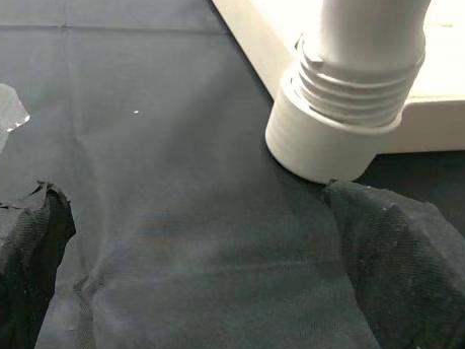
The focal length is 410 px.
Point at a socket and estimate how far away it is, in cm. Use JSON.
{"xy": [343, 118], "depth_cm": 15.6}
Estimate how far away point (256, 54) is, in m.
0.237
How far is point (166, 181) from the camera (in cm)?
17.3
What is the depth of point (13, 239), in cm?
7.2
